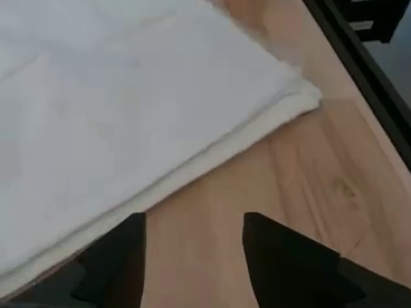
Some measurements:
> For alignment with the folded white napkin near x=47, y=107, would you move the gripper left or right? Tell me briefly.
Easy: left.
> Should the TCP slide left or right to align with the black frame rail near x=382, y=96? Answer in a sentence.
For the black frame rail near x=382, y=96, it's right.
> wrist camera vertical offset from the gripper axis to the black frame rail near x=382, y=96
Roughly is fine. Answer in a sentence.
Go 23 mm up.
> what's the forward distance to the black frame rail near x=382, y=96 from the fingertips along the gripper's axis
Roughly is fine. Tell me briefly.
Still 112 mm.
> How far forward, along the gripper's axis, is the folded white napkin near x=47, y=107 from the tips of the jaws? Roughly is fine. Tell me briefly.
Around 115 mm forward.
